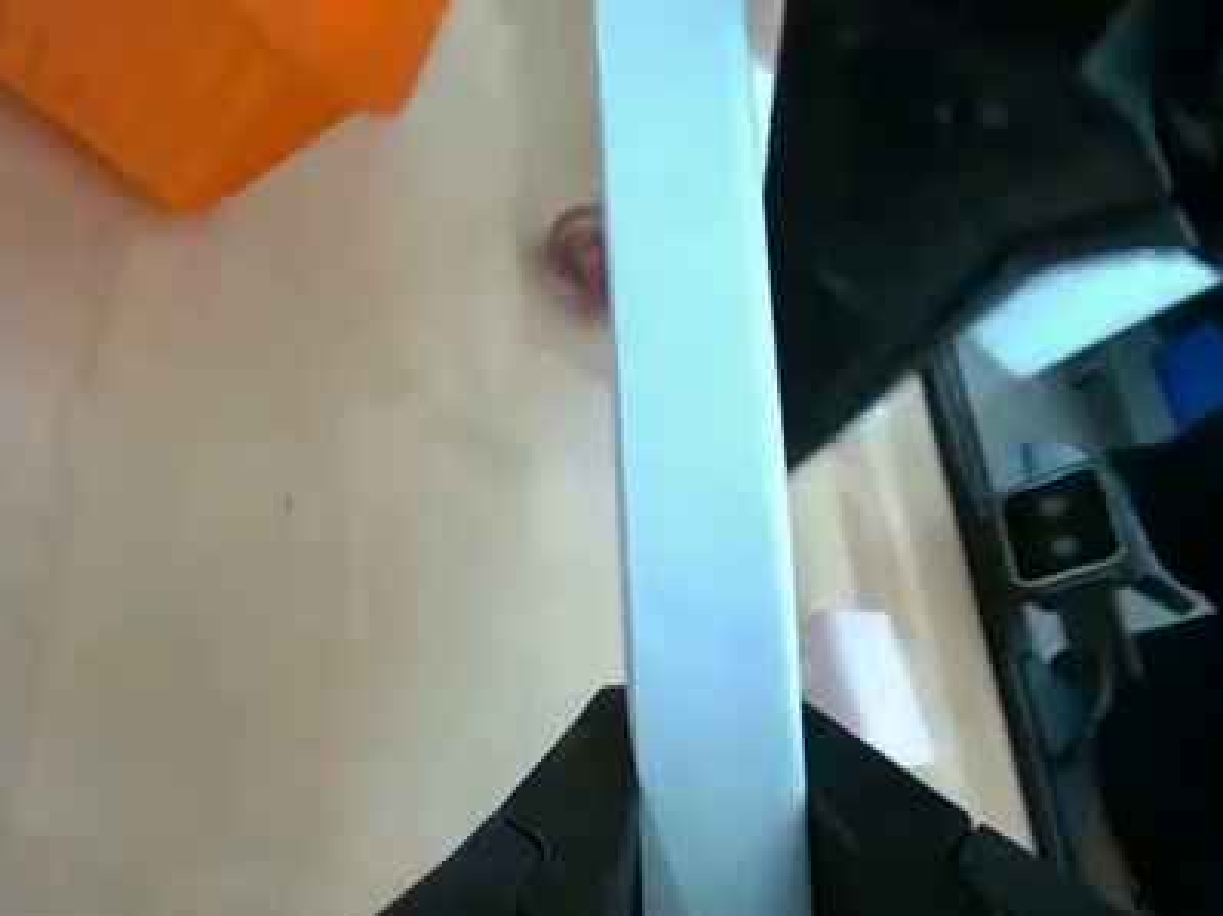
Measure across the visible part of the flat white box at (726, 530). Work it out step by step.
Actual size ≈ 1.4 cm
Edges: (622, 536), (787, 528)
Size in the image = √((787 − 622)² + (536 − 528)²) = 165 px
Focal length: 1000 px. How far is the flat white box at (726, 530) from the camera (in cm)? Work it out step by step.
Depth = focal length × actual size ÷ size in the image = 1000 × 1.4 ÷ 165 = 8.5 cm
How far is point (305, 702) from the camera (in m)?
0.169
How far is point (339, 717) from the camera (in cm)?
17.3
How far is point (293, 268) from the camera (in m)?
0.205
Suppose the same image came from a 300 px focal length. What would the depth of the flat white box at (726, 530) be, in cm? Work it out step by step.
Depth = focal length × actual size ÷ size in the image = 300 × 1.4 ÷ 165 = 2.5 cm
